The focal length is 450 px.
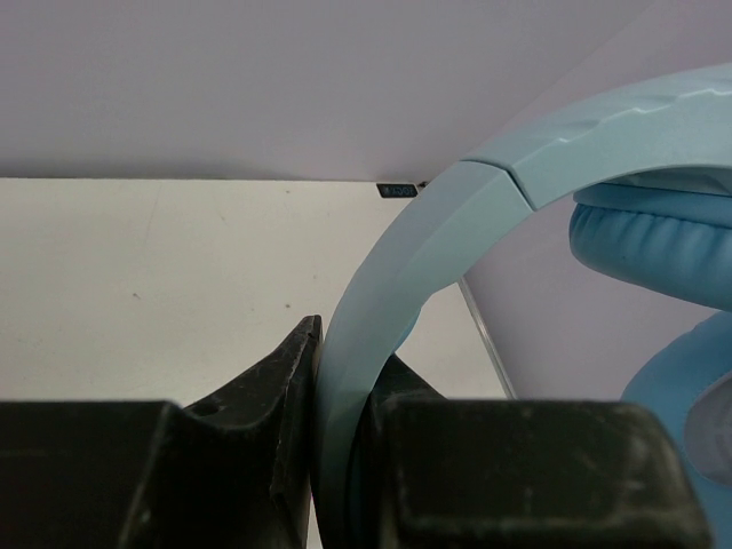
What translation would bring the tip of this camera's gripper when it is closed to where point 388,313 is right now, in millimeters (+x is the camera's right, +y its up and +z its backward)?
(11, 10, 66)

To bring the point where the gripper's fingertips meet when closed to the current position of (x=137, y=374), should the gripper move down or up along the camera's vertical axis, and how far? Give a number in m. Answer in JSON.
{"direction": "down", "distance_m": 0.095}

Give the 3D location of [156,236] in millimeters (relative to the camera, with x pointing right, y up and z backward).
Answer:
(-270, 57, -599)

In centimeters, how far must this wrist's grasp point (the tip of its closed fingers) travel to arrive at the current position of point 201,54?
44.1

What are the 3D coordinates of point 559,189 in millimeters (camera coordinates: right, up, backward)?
(36, 16, -78)

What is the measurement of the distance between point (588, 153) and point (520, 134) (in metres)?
0.013

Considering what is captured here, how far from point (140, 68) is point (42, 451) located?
1.734 ft

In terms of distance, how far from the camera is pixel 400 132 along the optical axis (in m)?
0.759

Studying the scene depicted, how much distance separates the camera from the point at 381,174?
0.877 m

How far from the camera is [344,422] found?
87mm

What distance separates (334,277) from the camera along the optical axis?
0.739 meters

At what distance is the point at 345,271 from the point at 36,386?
449mm

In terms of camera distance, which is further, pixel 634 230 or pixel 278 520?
pixel 634 230

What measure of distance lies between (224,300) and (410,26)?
42.2 centimetres

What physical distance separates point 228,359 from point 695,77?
0.576 metres

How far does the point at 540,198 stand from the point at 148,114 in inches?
21.92

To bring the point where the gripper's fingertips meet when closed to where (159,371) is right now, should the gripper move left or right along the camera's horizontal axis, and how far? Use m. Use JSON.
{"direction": "left", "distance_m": 0.232}

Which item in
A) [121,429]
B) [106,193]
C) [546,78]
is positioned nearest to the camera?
[121,429]

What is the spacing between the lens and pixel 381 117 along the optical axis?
27.47 inches

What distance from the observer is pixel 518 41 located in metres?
0.636

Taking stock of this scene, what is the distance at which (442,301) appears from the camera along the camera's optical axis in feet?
2.815

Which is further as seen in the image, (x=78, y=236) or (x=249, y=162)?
(x=249, y=162)

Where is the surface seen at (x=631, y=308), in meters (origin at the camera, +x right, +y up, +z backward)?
(0.455, -0.049, -0.737)

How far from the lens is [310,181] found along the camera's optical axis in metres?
0.796

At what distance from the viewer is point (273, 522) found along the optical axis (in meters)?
0.073

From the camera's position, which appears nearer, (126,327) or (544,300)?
(126,327)

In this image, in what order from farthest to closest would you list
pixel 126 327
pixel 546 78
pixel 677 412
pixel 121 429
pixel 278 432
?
pixel 546 78
pixel 126 327
pixel 677 412
pixel 278 432
pixel 121 429
